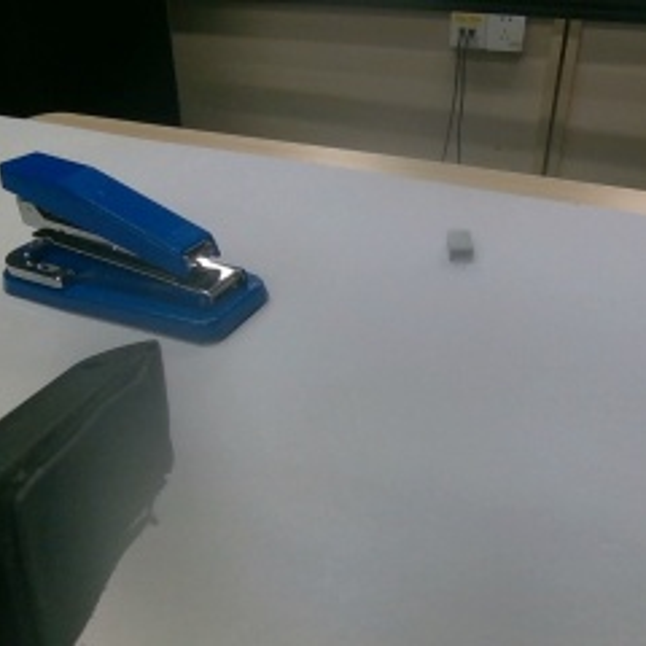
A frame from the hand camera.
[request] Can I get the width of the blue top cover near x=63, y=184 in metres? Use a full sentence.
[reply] To grasp the blue top cover near x=63, y=184, the gripper must open about 0.026 metres.
